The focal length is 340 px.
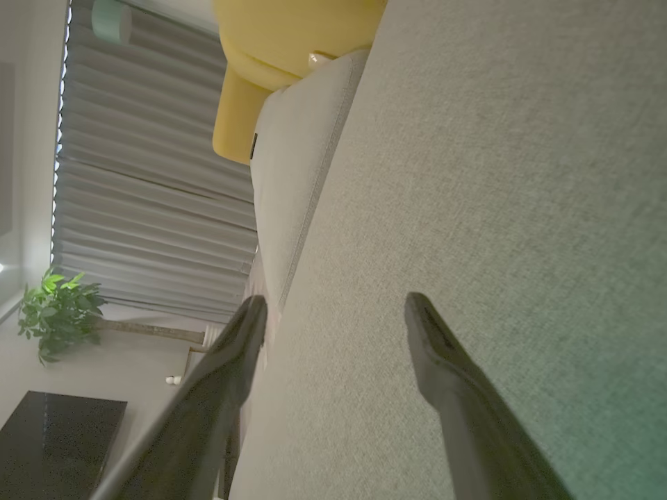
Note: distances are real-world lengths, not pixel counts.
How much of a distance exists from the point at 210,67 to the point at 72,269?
8.531ft

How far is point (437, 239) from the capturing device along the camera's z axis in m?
0.176

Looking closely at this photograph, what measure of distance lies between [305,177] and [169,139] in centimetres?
337.8

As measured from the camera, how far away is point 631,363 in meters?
0.093

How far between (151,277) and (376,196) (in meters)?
4.256

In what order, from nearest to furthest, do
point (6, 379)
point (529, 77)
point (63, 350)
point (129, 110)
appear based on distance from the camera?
1. point (529, 77)
2. point (6, 379)
3. point (63, 350)
4. point (129, 110)

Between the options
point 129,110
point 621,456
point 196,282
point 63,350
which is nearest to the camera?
point 621,456

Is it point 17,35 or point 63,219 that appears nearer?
point 17,35

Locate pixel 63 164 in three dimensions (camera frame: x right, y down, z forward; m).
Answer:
(-2.637, -0.840, 3.328)

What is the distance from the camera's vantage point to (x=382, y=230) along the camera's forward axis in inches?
8.97

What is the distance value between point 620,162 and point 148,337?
4.162 meters

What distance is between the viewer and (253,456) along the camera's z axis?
40.4 centimetres

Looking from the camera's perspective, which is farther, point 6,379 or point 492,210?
point 6,379

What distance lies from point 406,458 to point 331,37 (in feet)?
2.513

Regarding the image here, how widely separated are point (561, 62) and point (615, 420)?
0.426ft

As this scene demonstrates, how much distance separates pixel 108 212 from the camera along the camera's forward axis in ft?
11.731

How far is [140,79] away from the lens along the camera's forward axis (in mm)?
3263

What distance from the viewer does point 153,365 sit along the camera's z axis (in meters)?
3.264

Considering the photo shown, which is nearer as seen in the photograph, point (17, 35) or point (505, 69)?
point (505, 69)

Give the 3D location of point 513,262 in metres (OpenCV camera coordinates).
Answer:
(0.071, 0.005, 0.134)

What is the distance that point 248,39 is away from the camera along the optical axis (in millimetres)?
1145

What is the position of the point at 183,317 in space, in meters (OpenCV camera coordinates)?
(-1.847, 0.828, 4.142)

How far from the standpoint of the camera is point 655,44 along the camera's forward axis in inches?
4.15
